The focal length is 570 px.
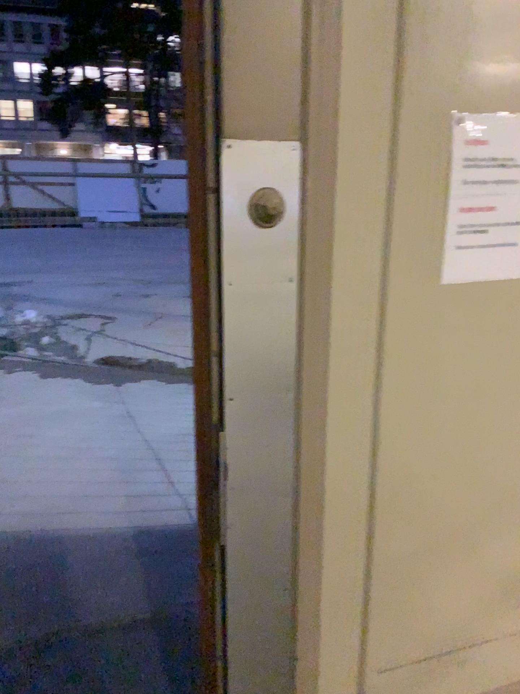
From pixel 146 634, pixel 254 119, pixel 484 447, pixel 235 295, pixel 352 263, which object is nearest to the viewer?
pixel 254 119

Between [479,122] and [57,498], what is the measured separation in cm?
271

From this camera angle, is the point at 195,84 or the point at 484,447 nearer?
the point at 195,84

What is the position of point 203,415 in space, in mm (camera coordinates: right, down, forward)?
(-97, 132, 1004)

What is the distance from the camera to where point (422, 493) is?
3.82 ft

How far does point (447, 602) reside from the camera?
1255mm

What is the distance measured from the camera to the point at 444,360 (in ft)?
3.65

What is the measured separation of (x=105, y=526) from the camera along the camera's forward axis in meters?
2.70

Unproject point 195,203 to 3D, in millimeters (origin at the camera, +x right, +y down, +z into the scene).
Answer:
(-104, -221, 935)

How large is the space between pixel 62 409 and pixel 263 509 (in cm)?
358

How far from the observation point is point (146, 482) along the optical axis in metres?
3.13

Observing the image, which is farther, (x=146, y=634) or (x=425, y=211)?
(x=146, y=634)

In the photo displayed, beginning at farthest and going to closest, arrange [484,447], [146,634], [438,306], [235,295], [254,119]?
1. [146,634]
2. [484,447]
3. [438,306]
4. [235,295]
5. [254,119]

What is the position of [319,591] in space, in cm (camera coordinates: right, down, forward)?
(12, 49, 113)

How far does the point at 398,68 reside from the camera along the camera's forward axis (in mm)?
935

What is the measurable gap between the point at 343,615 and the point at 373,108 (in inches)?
38.1

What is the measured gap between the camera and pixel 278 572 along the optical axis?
1098 millimetres

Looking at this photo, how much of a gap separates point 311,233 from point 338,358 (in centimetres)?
23

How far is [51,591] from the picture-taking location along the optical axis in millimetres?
2232

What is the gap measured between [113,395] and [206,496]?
372 centimetres

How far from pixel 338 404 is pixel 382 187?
1.28ft

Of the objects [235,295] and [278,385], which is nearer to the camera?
[235,295]

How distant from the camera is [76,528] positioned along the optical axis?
2680 millimetres
